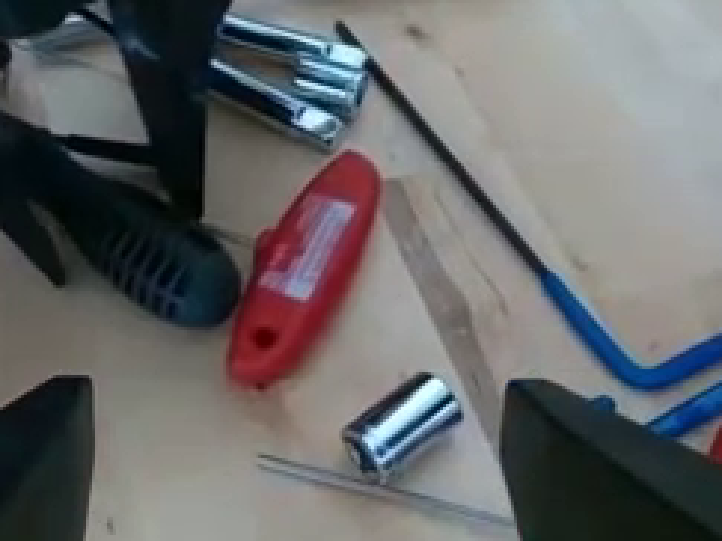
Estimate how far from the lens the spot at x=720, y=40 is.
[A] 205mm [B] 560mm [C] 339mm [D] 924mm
[C]
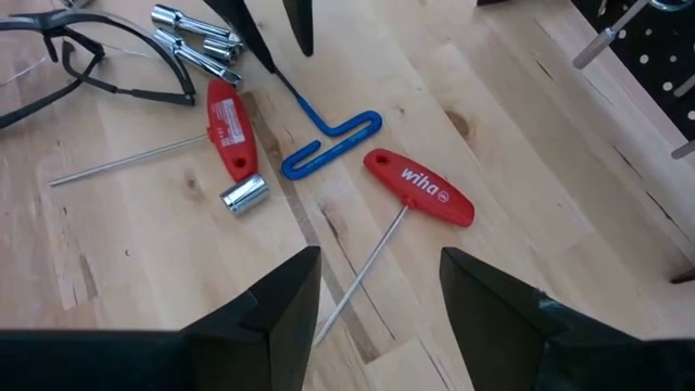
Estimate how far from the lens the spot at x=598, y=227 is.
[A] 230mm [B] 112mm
[A]
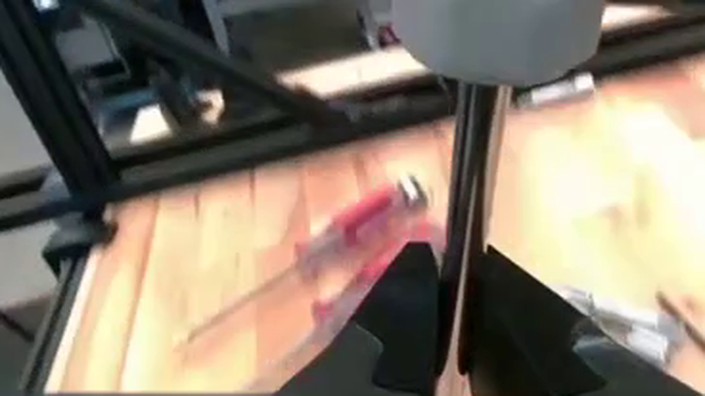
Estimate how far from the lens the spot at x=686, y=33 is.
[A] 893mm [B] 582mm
[B]
